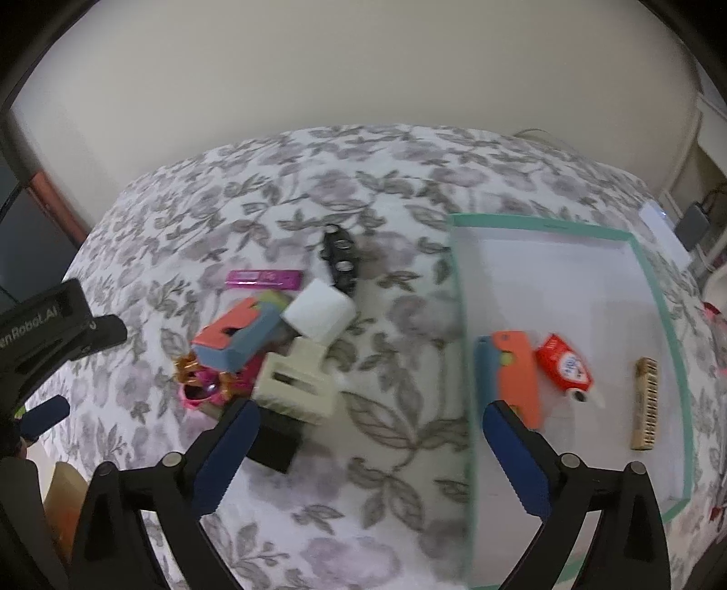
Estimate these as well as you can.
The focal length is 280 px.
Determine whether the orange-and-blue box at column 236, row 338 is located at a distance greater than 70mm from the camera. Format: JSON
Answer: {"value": true}
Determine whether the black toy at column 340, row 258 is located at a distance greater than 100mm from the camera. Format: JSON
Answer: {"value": true}
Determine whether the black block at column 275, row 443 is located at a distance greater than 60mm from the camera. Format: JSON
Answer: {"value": true}
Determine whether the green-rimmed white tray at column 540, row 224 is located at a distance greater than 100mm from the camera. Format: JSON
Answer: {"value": true}
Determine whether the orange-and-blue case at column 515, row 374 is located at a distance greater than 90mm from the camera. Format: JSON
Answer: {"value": true}
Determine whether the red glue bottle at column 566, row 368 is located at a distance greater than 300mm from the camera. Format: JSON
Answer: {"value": false}
